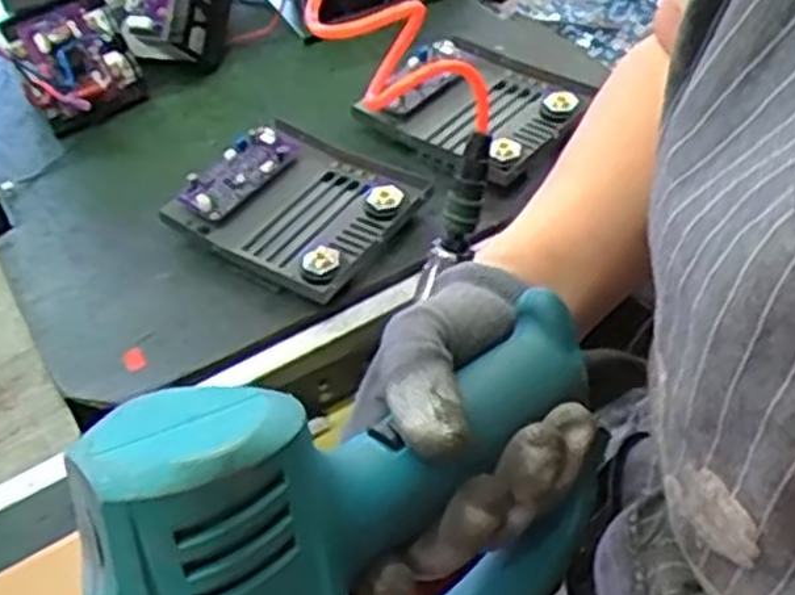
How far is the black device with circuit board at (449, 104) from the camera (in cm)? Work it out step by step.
Endpoints: (352, 111), (592, 89)
Physical span: about 22.5 cm
Span in pixels = sqrt((592 - 352)^2 + (111 - 89)^2) = 241 px
Focal length: about 920 px
Depth = focal length * physical span / span in pixels = 920 * 22.5 / 241 = 85.9 cm
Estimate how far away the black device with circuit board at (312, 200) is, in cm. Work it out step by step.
Endpoints: (188, 174), (381, 254)
Physical span: about 17.9 cm
Span in pixels = sqrt((381 - 188)^2 + (254 - 174)^2) = 209 px
Depth = focal length * physical span / span in pixels = 920 * 17.9 / 209 = 78.8 cm
